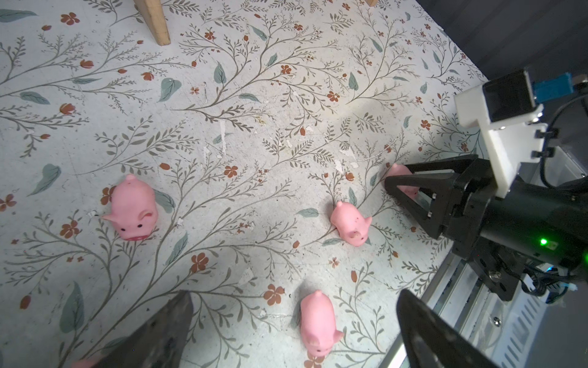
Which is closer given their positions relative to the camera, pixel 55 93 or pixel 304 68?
pixel 55 93

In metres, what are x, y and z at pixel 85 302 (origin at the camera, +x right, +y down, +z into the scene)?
(-0.159, 0.084, 0.157)

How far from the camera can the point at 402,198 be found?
0.822 ft

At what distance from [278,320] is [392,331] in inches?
4.79

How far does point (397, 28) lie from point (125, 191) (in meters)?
0.501

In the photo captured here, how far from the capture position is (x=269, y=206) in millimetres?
220

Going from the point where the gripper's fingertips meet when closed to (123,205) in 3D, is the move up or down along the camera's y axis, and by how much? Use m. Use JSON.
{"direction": "up", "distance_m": 0.035}

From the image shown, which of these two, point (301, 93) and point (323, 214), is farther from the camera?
point (301, 93)

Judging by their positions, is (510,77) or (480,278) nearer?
(510,77)

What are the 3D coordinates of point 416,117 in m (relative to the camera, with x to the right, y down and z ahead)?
(0.198, -0.100, 0.334)

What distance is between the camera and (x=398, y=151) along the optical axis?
299mm

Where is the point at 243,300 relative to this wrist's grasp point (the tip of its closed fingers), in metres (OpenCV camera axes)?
(-0.046, 0.047, 0.092)

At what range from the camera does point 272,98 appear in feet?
0.876

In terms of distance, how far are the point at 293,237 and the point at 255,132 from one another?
0.122m

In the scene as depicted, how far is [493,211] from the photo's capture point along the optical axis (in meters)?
0.186

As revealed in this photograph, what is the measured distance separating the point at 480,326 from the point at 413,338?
0.253 m

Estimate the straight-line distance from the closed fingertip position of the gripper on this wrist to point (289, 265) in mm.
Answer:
116

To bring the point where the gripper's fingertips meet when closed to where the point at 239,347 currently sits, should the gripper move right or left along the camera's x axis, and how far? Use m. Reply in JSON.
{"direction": "left", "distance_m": 0.045}

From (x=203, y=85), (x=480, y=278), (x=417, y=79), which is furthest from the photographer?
(x=417, y=79)

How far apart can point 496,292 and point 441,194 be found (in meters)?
0.169

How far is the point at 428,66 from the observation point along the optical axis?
0.391m

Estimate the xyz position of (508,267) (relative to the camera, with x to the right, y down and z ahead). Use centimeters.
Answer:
(27.6, 10.0, 26.5)

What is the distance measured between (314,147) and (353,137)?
6.3 centimetres

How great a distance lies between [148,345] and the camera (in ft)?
0.221

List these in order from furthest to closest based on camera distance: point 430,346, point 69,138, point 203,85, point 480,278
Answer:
point 480,278 > point 203,85 > point 69,138 > point 430,346

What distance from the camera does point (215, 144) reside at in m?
0.226

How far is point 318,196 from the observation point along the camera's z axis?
24.1 cm
